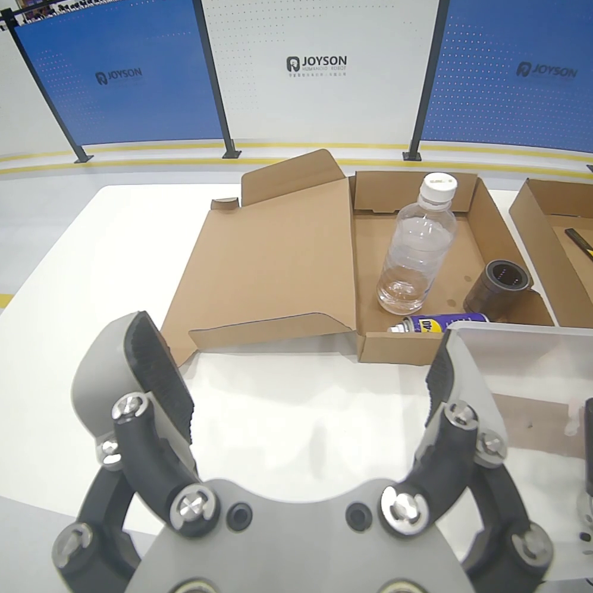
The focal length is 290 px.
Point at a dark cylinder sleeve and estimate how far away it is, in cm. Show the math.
Position in the image: (501, 280)
Edges: (478, 278), (513, 302)
Size in pixels = sqrt((513 - 478)^2 + (302 - 278)^2) = 42 px
True size ≈ 4.8 cm
Distance = focal length * true size / size in pixels = 290 * 4.8 / 42 = 33.1 cm
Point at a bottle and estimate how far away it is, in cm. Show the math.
Position in the image: (427, 225)
Edges: (393, 236), (446, 251)
Size in pixels = sqrt((446 - 393)^2 + (251 - 236)^2) = 55 px
True size ≈ 5.7 cm
Distance = focal length * true size / size in pixels = 290 * 5.7 / 55 = 30.1 cm
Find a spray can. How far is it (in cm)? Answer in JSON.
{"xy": [435, 323], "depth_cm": 33.0}
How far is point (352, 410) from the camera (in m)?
0.325
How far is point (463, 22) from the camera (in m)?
1.524
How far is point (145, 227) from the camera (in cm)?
54.4
